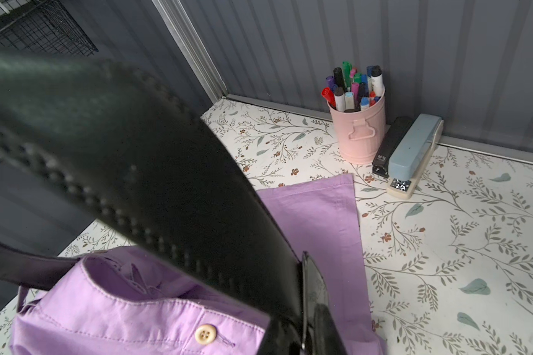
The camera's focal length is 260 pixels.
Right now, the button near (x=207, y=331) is 15.5 centimeters from the gripper tips.
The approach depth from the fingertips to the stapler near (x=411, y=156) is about 28.6 centimeters.
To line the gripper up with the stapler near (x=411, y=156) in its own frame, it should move 15.4 centimeters right and 5.9 centimeters down.
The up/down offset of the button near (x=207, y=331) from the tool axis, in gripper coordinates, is 11.3 centimeters down.
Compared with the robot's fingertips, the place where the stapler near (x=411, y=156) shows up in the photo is higher.
